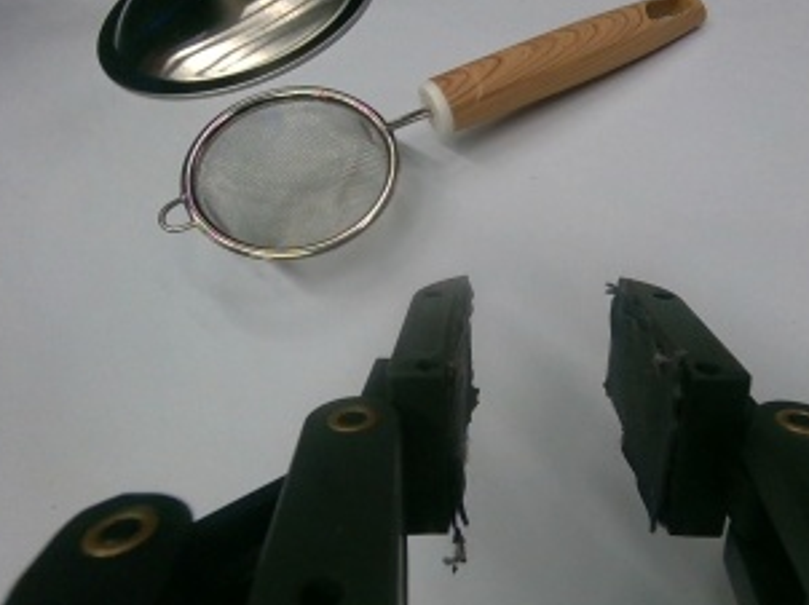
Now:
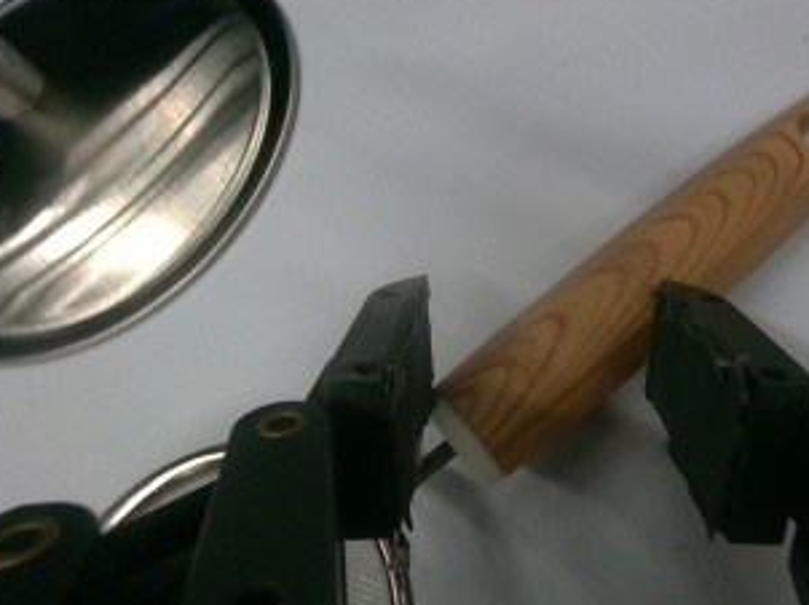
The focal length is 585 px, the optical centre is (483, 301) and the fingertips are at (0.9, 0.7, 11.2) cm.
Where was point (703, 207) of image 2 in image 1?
[584, 29]
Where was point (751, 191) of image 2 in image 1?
[610, 28]
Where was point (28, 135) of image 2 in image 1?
out of view
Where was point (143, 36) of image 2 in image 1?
out of view
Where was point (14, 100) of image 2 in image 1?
out of view
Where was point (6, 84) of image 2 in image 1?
out of view
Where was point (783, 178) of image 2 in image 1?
[629, 27]
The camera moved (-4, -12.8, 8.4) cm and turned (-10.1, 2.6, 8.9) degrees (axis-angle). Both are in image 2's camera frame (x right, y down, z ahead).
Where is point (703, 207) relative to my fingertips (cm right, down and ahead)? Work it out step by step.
Match in image 1: (584, 29)
Lens distortion: small
Without the rotation = (584, 29) rotated by (10.1, -2.6, -8.9) degrees = (510, -119)
Disparity in y = -119 - 207 = -326 px
Pixels from centre = -119 - 301 = -420 px
Depth = (focal length · move down - pixels from centre · move ahead) / disparity = (585 · (-12.8) - (-420) · 8.4) / (-326) = (-7488 - (-3528)) / (-326) = -3960 / (-326) = 12.1 cm
Right of the camera = (x - centre x) · depth / focal length = (703 - 483) · 12.1 / 585 = 4.6 cm
Down from the camera = (y - centre y) · depth / focal length = (207 - 301) · 12.1 / 585 = -1.9 cm
From the fingertips = (right, down, depth) - fingertips = (4.6, -1.9, 12.1) - (0.9, 0.7, 11.2) = (3.7, -2.6, 0.9) cm
Is that point where the fingertips would close? no
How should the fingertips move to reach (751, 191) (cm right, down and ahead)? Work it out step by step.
Match in image 1: (610, 28)
Lens distortion: small
Without the rotation = (610, 28) rotated by (10.1, -2.6, -8.9) degrees = (538, -124)
Disparity in y = -124 - 191 = -315 px
Pixels from centre = -124 - 301 = -425 px
Depth = (focal length · move down - pixels from centre · move ahead) / disparity = (585 · (-12.8) - (-425) · 8.4) / (-315) = (-7488 - (-3570)) / (-315) = -3918 / (-315) = 12.4 cm
Right of the camera = (x - centre x) · depth / focal length = (751 - 483) · 12.4 / 585 = 5.7 cm
Down from the camera = (y - centre y) · depth / focal length = (191 - 301) · 12.4 / 585 = -2.3 cm
From the fingertips = (right, down, depth) - fingertips = (5.7, -2.3, 12.4) - (0.9, 0.7, 11.2) = (4.8, -3.0, 1.2) cm
Is that point where the fingertips would close? no
